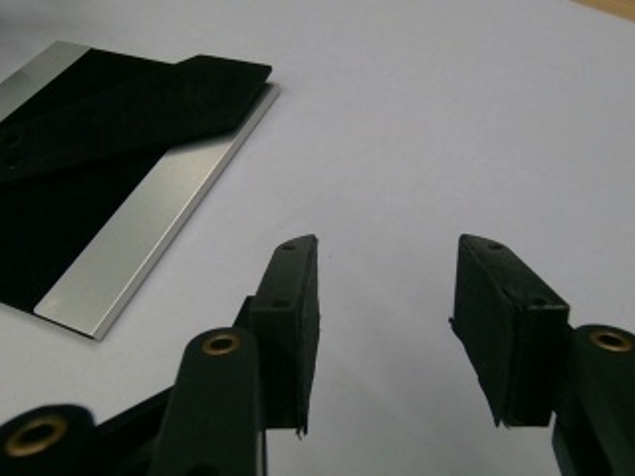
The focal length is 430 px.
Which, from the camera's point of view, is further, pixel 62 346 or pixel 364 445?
pixel 62 346

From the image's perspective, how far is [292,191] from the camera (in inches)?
7.90

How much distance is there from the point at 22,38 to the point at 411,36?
0.260 metres

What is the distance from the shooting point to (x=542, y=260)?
0.166 meters

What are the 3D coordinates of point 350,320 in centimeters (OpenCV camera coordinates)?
(1.3, 3.1, 16.1)

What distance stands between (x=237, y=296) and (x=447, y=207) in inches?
3.82

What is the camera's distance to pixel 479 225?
0.589 feet

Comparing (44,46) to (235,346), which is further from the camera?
(44,46)

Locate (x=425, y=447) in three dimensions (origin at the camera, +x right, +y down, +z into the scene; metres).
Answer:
(0.034, 0.066, 0.133)

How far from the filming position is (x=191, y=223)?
0.196m

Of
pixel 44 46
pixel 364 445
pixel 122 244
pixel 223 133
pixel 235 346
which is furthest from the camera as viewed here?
pixel 44 46

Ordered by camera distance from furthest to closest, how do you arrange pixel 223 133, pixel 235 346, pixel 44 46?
pixel 44 46 → pixel 223 133 → pixel 235 346

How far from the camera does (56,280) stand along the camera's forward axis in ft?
0.604

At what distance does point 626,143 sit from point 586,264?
79mm

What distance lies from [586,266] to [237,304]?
0.138m

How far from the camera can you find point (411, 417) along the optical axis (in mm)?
139

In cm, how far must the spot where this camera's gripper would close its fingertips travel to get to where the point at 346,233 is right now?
7.3

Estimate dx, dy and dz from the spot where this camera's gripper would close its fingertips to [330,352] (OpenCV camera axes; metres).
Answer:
(-0.013, 0.034, 0.043)

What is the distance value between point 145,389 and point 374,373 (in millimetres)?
80

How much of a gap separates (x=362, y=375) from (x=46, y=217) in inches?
6.30

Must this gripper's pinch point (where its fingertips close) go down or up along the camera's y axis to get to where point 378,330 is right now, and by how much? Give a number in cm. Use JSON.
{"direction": "down", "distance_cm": 2.7}

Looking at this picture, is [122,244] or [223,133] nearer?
[122,244]

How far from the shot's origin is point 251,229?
19.0cm

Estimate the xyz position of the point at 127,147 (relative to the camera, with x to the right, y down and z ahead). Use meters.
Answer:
(-0.093, -0.045, 0.221)

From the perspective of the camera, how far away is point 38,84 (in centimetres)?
27.1

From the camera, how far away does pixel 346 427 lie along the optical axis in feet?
0.456

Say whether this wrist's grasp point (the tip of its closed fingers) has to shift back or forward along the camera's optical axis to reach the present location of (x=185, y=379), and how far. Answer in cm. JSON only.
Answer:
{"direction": "back", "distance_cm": 4.9}
